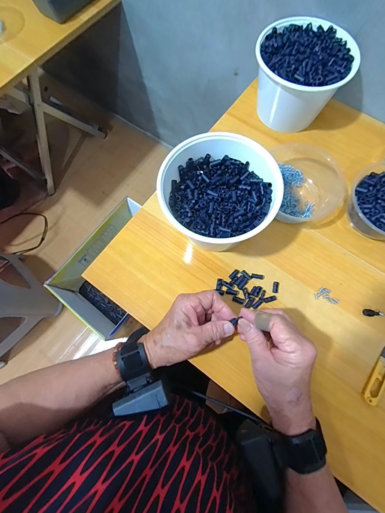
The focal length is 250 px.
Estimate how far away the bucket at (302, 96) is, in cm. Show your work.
Opposite edges: (298, 16), (298, 132)
Actual size ≈ 21.9 cm
Apparent size = 132 - 16 = 116 px
Distance from the camera = focal length * actual size / apparent size = 250 * 21.9 / 116 = 47.2 cm
